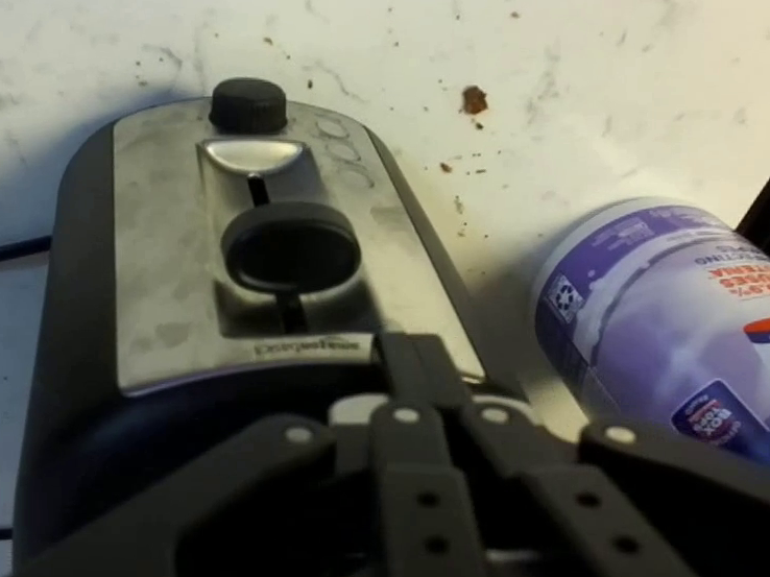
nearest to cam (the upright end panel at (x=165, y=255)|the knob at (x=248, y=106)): The upright end panel.
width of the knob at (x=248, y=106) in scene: 2.8 centimetres.
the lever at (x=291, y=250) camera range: 20.6 centimetres.
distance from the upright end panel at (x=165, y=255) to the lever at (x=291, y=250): 4.2 centimetres.
